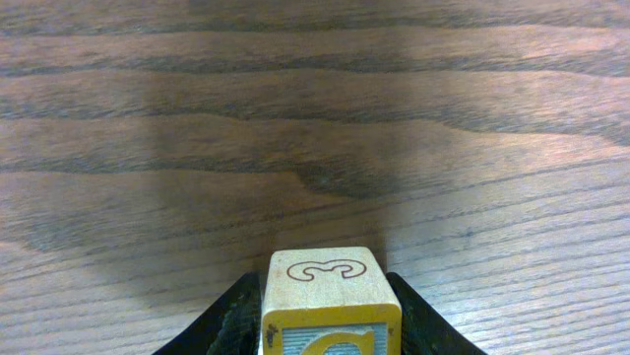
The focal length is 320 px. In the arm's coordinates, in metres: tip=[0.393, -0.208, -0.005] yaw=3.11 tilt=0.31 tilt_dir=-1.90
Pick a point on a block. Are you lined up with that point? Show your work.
Block: at (331, 306)
Where the gripper would land: (313, 290)
Error right in the picture ≈ 0.002 m
Error up in the picture ≈ 0.010 m (measured in the arm's xy plane; from this camera angle, the point appears below the landing spot)
Picture right, in the arm's axes = (cos(yaw), sin(yaw)) = (cos(3.11), sin(3.11)) = (-1.000, 0.032)
Picture up, in the arm's axes = (-sin(yaw), cos(yaw)) = (-0.032, -1.000)
Move = error right × picture right + error up × picture up = 0.002 × (-1.000, 0.032) + 0.010 × (-0.032, -1.000) = (-0.002, -0.010) m
Goal = tip + move = (0.393, -0.208) + (-0.002, -0.010) = (0.391, -0.218) m
Distance to move = √((-0.002)² + (-0.010)²) = 0.010 m
Lined up (within 0.02 m)? 0.010 < 0.02, so yes
